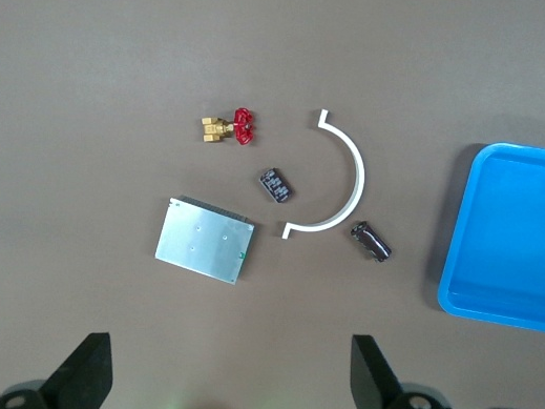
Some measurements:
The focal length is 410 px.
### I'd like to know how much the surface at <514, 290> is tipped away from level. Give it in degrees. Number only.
1

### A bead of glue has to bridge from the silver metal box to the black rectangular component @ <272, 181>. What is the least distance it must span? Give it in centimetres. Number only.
5.0

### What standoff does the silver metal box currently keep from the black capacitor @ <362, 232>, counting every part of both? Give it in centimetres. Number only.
14.5

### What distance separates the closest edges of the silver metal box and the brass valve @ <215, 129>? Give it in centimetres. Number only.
8.7

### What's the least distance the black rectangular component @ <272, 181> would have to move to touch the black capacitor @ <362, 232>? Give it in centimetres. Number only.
10.7

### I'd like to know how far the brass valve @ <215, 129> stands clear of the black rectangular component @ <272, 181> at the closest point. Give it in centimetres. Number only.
7.5

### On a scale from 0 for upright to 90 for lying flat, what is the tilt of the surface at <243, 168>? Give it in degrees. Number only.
90

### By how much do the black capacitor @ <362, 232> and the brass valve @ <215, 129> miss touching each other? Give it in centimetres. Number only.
22.8

